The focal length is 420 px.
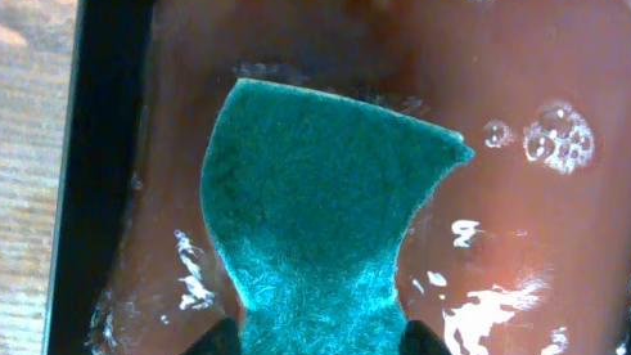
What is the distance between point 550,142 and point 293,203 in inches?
3.70

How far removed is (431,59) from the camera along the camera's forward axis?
0.13m

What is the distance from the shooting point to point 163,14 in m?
0.12

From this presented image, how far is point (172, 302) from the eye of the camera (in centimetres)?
13.4

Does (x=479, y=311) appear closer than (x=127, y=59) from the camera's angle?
No

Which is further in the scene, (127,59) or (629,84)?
(629,84)

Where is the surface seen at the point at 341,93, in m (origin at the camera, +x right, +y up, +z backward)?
(0.008, 0.026, -0.133)

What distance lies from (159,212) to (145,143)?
22mm

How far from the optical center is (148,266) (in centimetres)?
13.1

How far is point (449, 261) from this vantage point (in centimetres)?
14.1

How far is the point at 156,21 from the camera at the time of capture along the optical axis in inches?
4.85

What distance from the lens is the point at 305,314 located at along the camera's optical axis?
107 millimetres

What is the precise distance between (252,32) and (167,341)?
10.2cm

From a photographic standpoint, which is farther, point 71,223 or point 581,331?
point 581,331

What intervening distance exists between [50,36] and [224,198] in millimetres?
82

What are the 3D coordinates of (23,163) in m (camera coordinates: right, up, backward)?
(-0.093, 0.004, -0.134)

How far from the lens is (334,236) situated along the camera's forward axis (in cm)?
10.6

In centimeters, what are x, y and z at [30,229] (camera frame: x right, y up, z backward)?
(-9.3, -1.7, -13.6)

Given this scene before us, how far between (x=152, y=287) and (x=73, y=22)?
0.09m

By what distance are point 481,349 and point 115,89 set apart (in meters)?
0.14

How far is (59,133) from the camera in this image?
134 mm
